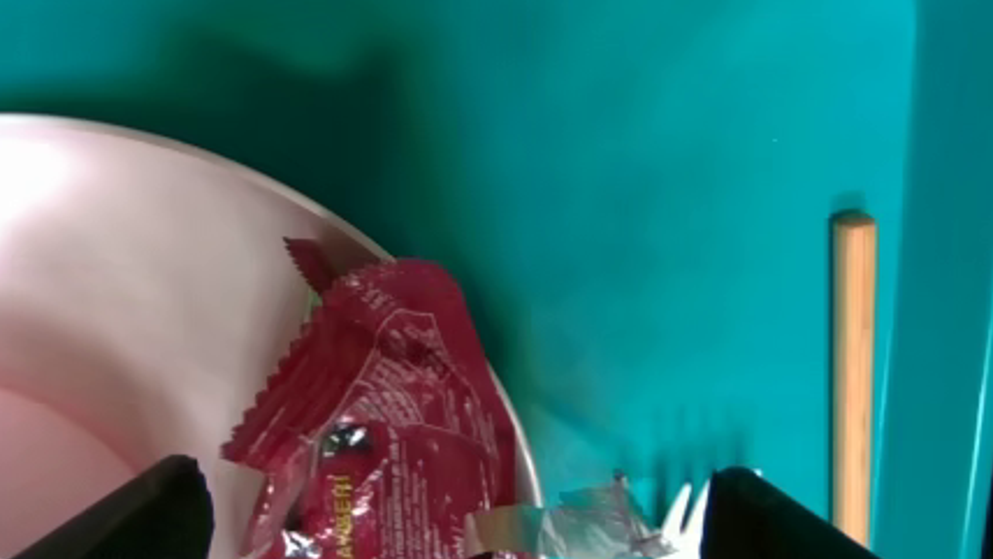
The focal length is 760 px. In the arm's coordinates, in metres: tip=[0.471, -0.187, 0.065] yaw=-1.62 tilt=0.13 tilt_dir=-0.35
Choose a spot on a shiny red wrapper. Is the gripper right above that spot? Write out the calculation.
Shiny red wrapper: at (372, 434)
Where the gripper would land: (447, 398)
Gap right in the image ~ -0.011 m
Gap up in the image ~ -0.005 m
Image right, in the arm's axes = (cos(yaw), sin(yaw)) = (cos(-1.62), sin(-1.62)) = (-0.049, -0.999)
Image up, in the arm's axes = (-sin(yaw), cos(yaw)) = (0.999, -0.049)
Move = gap right * image right + gap up * image up = -0.011 * (-0.049, -0.999) + (-0.005) * (0.999, -0.049) = (-0.004, 0.011) m
Goal = tip + move = (0.471, -0.187) + (-0.004, 0.011) = (0.467, -0.176) m
Length of the move = sqrt((-0.004)**2 + 0.011**2) = 0.012 m
Lined up (within 0.02 m)? 0.012 < 0.02, so yes
